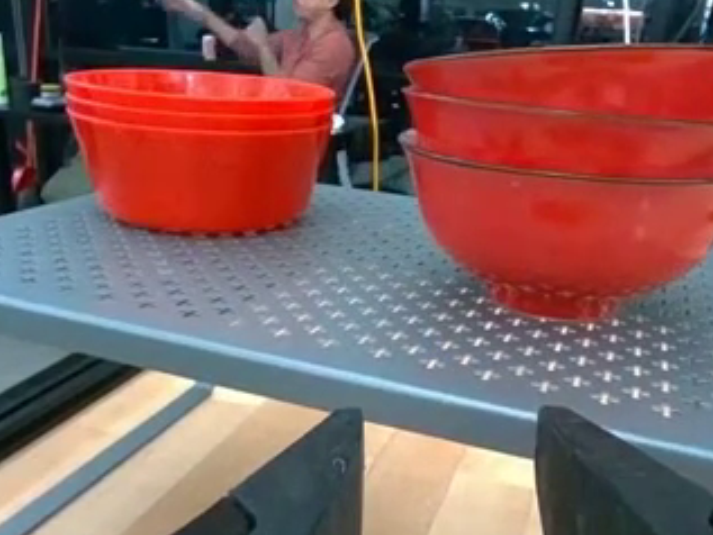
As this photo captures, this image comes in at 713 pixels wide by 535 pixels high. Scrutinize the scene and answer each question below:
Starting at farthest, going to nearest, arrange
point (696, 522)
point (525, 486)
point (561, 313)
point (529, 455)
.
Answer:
point (525, 486) > point (561, 313) > point (529, 455) > point (696, 522)

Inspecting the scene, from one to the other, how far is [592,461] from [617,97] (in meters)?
0.143

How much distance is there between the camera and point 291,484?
77 millimetres

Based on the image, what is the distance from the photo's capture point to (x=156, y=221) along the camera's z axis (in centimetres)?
32.8

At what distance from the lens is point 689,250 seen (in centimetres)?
21.9

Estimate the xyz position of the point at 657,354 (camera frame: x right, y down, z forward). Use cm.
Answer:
(9.6, 2.7, 22.5)

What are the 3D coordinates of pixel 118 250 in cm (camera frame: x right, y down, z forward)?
(-9.7, -0.7, 30.2)

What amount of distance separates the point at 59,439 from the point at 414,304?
0.290m

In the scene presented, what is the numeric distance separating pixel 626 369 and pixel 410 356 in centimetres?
6.5

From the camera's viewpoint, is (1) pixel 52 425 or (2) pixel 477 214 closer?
(2) pixel 477 214

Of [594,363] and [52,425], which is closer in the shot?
[594,363]

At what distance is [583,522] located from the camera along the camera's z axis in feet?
0.274

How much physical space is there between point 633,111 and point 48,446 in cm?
38.3

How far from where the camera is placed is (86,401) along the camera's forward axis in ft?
1.608

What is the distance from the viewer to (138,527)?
0.367 m

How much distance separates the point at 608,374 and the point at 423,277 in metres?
0.097

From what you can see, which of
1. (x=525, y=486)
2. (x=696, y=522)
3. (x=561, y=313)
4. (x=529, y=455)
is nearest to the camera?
(x=696, y=522)

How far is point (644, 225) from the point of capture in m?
0.208

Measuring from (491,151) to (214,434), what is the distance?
30.8 cm

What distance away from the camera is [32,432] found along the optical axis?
448 millimetres

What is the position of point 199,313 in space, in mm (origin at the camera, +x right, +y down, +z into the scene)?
(-51, 15, 240)

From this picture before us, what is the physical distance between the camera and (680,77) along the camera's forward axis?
0.649 ft

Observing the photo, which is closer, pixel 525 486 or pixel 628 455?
pixel 628 455
